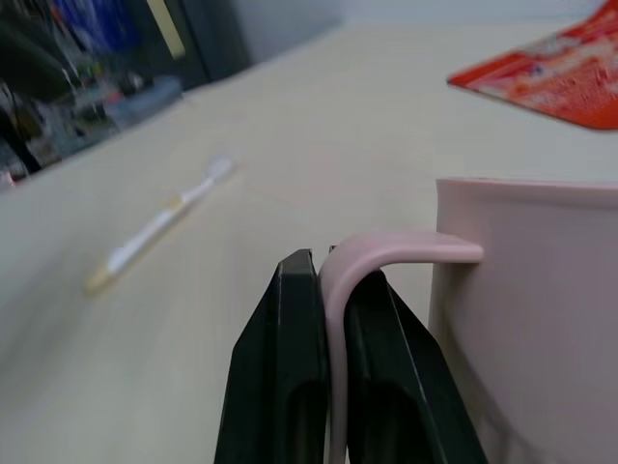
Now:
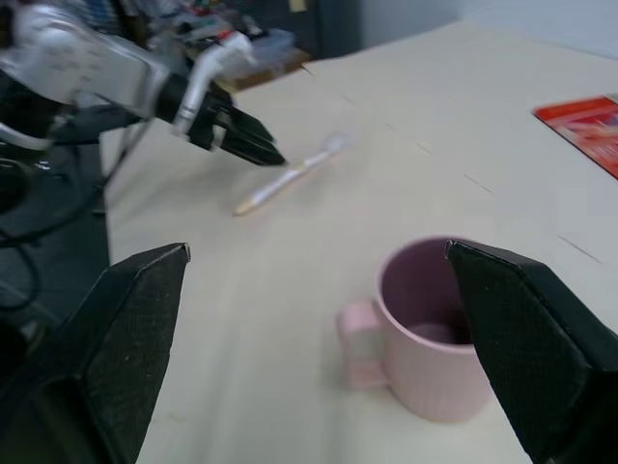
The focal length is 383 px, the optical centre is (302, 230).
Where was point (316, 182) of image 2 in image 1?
[202, 219]
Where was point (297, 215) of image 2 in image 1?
[179, 270]
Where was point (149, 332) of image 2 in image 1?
on the gripper
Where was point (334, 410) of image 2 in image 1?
out of view
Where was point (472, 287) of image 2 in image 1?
on the gripper
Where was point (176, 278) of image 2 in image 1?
on the gripper
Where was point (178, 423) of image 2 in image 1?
out of view
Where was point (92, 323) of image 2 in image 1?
on the gripper
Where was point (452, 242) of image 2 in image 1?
on the gripper
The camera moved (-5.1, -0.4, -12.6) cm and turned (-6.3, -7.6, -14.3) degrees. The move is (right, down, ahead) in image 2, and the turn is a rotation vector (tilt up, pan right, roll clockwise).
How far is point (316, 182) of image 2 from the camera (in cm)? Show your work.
Match in image 1: (202, 219)
Lens distortion: small
With the camera's turn undone = (202, 219) rotated by (6.3, 7.6, 14.3) degrees = (264, 160)
Shift in x = 264 - 316 = -52 px
Pixels from centre = 264 - 302 = -38 px
Depth = (focal length · move right - pixels from centre · move ahead) / shift = (383 · (-5.1) - (-38) · (-12.6)) / (-52) = (-1953.3 - 478.8) / (-52) = -2432.1 / (-52) = 46.8 cm
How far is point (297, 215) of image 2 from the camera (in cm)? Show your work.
Match in image 1: (179, 270)
Lens distortion: small
With the camera's turn undone = (179, 270) rotated by (6.3, 7.6, 14.3) degrees = (232, 203)
Shift in x = 232 - 297 = -65 px
Pixels from centre = 232 - 302 = -70 px
Depth = (focal length · move right - pixels from centre · move ahead) / shift = (383 · (-5.1) - (-70) · (-12.6)) / (-65) = (-1953.3 - 882) / (-65) = -2835.3 / (-65) = 43.6 cm
